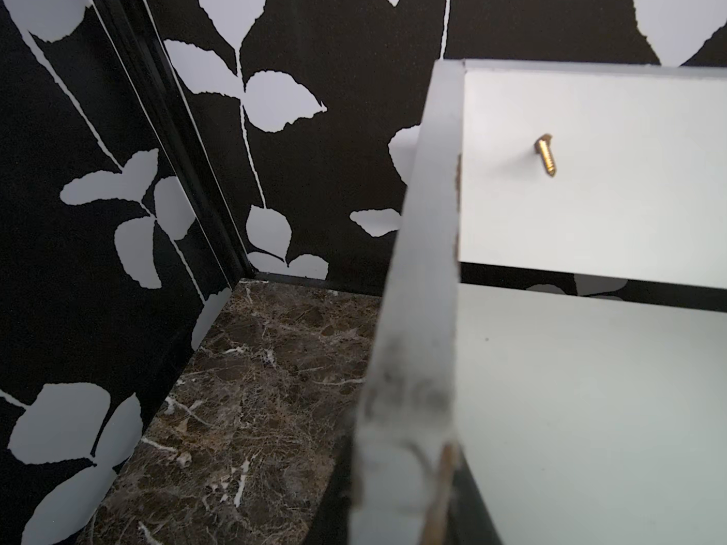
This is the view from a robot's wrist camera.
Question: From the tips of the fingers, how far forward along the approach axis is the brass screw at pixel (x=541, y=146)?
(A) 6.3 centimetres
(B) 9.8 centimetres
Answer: (A) 6.3 centimetres

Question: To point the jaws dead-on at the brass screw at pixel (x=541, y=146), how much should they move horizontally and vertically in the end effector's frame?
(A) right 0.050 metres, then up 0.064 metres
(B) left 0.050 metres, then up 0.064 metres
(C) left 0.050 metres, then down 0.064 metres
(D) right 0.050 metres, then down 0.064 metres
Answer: (A) right 0.050 metres, then up 0.064 metres

